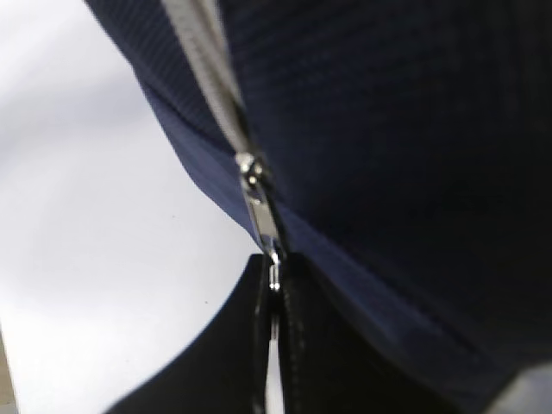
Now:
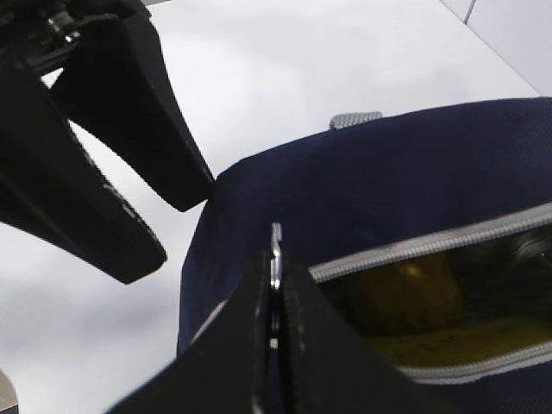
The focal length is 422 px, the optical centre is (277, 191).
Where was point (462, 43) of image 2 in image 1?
out of view
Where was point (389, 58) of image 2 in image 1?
out of view
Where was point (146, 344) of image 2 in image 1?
[154, 140]
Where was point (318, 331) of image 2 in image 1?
on the gripper
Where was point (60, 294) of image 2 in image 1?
[28, 116]
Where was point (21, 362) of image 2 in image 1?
out of view
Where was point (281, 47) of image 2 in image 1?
out of view
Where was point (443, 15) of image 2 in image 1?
out of view
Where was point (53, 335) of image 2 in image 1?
[24, 160]
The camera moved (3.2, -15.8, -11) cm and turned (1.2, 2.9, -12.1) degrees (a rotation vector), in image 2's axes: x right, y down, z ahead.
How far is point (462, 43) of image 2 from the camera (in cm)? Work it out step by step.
In image 1: out of view, so can't triangulate
Estimated depth ≈ 55.9 cm
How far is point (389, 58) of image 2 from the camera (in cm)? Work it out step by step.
In image 1: out of view, so can't triangulate
Estimated depth ≈ 55.0 cm
